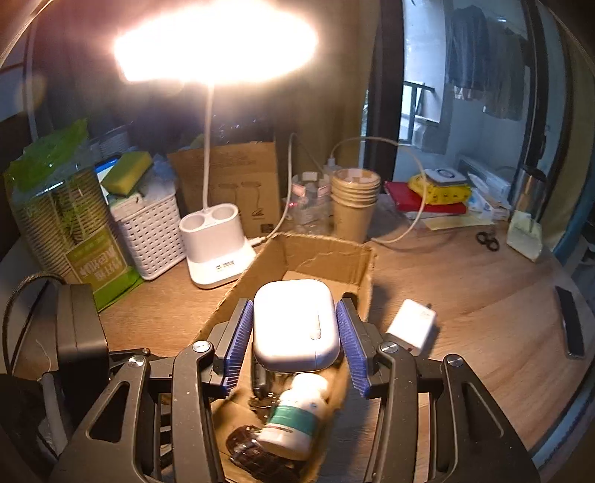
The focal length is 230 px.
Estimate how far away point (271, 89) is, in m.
0.333
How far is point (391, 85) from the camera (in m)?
0.416
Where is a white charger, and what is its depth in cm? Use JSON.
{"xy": [411, 327], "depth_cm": 21.4}
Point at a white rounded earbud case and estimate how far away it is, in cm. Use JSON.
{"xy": [294, 320], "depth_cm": 10.8}
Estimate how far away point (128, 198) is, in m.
0.231
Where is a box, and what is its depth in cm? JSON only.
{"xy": [324, 256], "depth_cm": 29.1}
